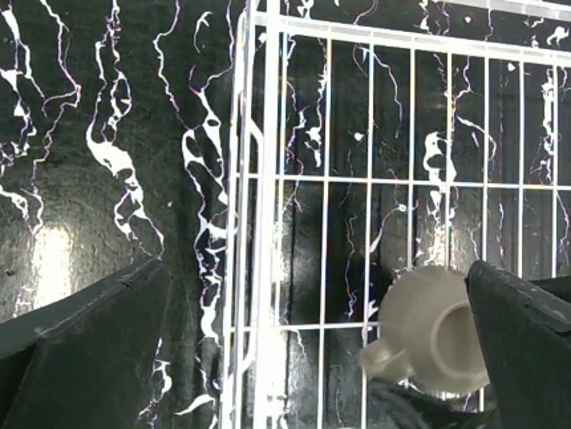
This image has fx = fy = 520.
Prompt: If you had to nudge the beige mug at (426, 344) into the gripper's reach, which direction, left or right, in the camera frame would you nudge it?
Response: left

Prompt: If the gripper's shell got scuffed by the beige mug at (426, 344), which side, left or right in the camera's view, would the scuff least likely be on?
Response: left

